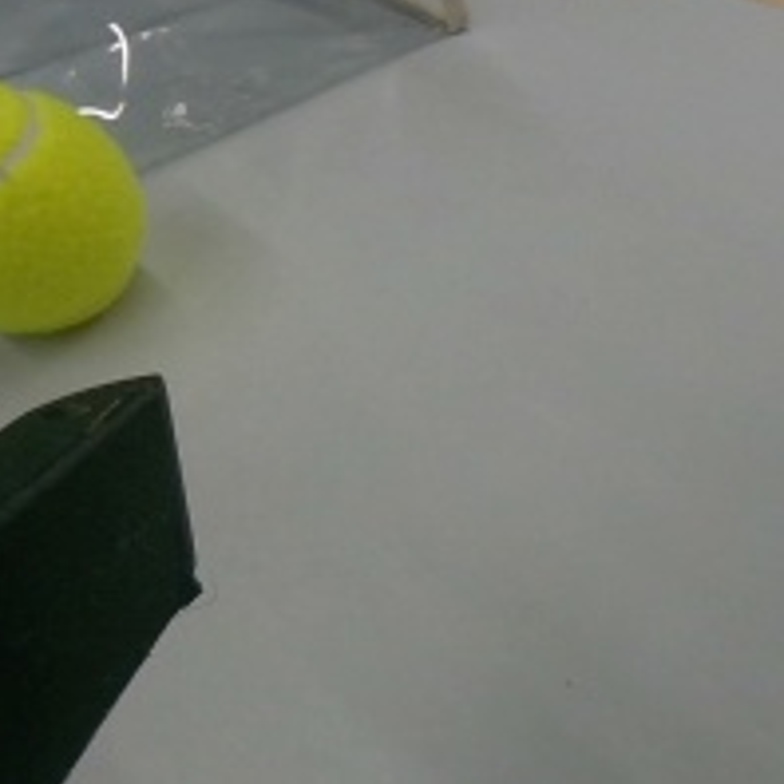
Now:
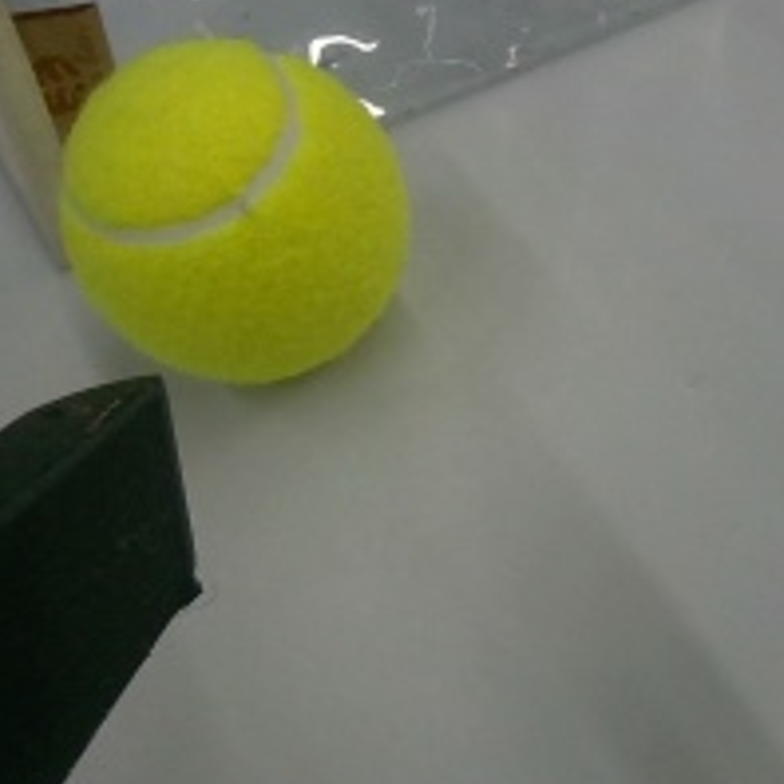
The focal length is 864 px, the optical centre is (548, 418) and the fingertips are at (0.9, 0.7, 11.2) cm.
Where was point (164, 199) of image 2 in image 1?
out of view
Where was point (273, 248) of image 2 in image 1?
[28, 201]
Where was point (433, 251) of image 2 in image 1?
[177, 243]
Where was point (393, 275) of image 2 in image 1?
[135, 236]
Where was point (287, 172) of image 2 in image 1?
[33, 151]
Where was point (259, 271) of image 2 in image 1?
[20, 218]
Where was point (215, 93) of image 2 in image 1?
out of view
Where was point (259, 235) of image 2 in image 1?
[16, 192]
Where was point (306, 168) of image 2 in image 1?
[48, 149]
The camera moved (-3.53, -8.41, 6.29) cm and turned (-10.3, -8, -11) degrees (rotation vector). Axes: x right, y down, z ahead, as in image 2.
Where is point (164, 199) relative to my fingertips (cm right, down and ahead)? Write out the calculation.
In image 1: out of view, so can't triangulate
Depth by eye ≈ 14.6 cm
Right of the camera = (x - centre x) · depth / focal length = (164 - 548) · 14.6 / 864 = -6.5 cm
Down from the camera = (y - centre y) · depth / focal length = (199 - 418) · 14.6 / 864 = -3.7 cm
From the fingertips = (right, down, depth) - fingertips = (-6.5, -3.7, 14.6) - (0.9, 0.7, 11.2) = (-7.4, -4.4, 3.4) cm
Between the fingers? no
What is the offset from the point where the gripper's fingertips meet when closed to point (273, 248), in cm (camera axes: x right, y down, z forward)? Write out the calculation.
In image 1: (28, 201)
Lens distortion: small
With the camera's turn undone = (28, 201) rotated by (10.3, 8, 11) degrees = (214, -38)
Parallax in y = -38 - 248 = -286 px
Pixels from centre = -38 - 418 = -456 px
Depth = (focal length · move down - pixels from centre · move ahead) / parallax = (864 · (-8.41) - (-456) · 6.29) / (-286) = (-7266.24 - (-2868.24)) / (-286) = -4398 / (-286) = 15.4 cm
Right of the camera = (x - centre x) · depth / focal length = (273 - 548) · 15.4 / 864 = -4.9 cm
Down from the camera = (y - centre y) · depth / focal length = (248 - 418) · 15.4 / 864 = -3.0 cm
From the fingertips = (right, down, depth) - fingertips = (-4.9, -3.0, 15.4) - (0.9, 0.7, 11.2) = (-5.8, -3.7, 4.2) cm
Between the fingers? no
